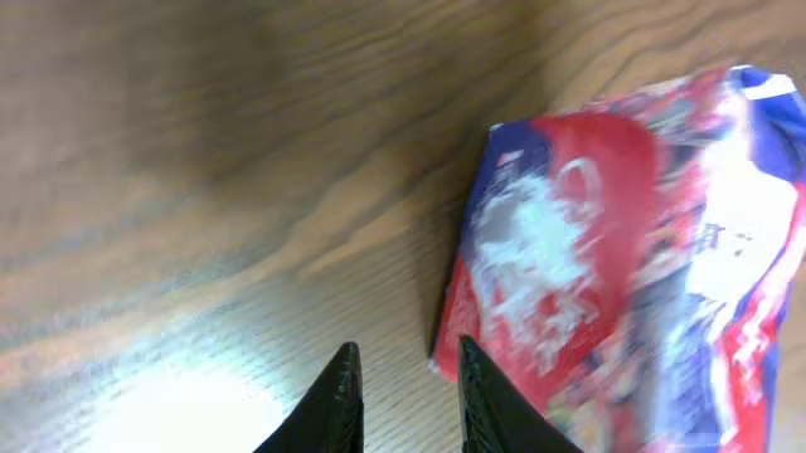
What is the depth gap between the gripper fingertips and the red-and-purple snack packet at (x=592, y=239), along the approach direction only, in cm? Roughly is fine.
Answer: Close to 5 centimeters.
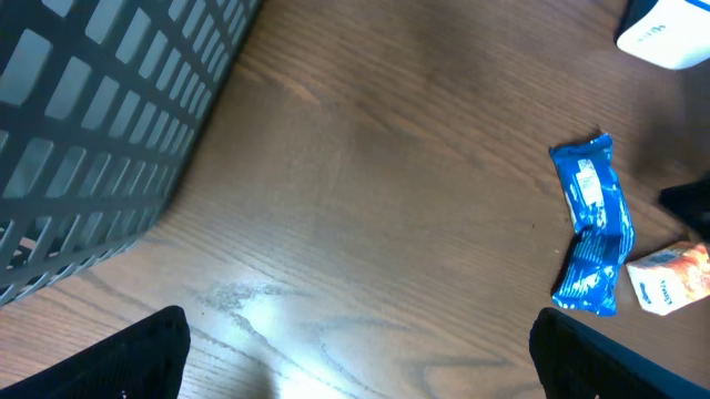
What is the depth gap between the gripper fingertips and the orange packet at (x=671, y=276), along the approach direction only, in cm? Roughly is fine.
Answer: Close to 22 centimeters.
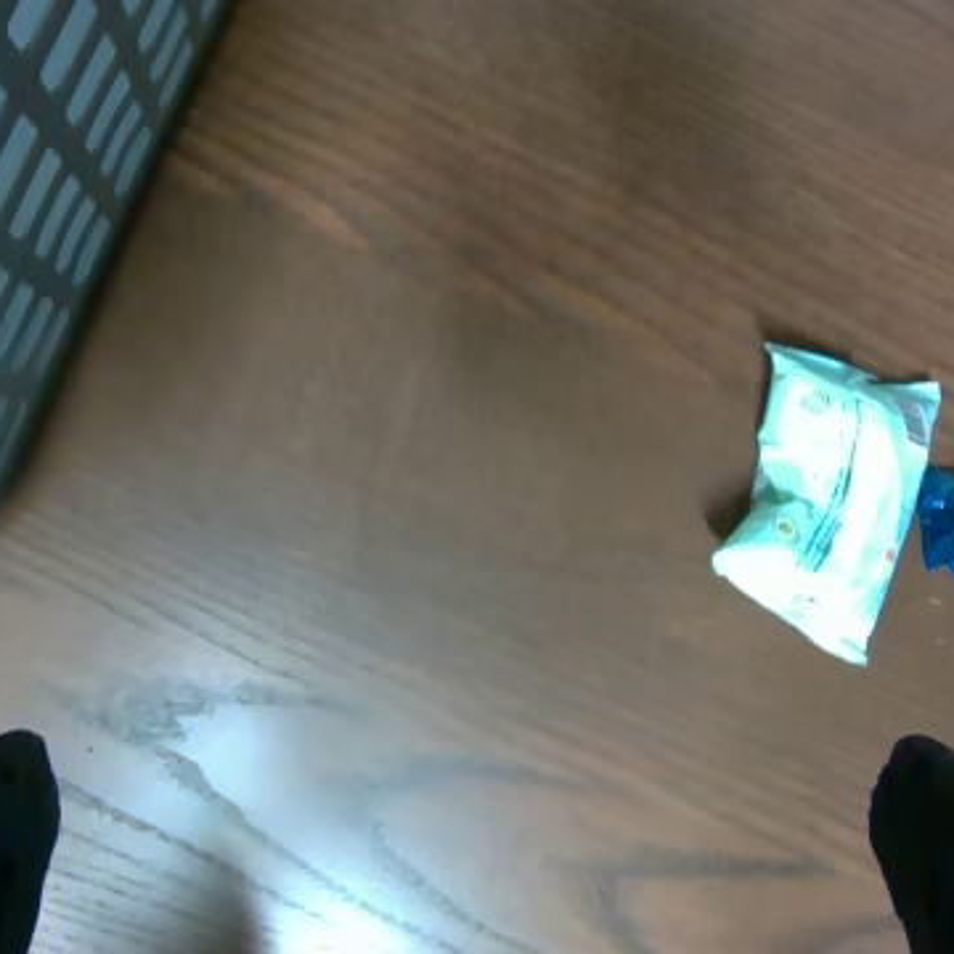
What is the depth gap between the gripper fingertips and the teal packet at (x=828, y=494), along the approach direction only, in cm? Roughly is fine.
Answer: Close to 24 centimeters.
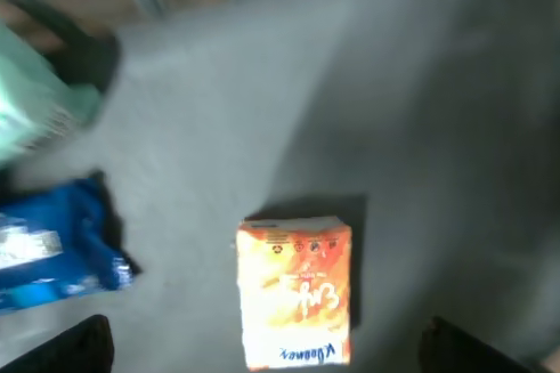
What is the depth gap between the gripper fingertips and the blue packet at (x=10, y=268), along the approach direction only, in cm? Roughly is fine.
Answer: Close to 7 centimeters.
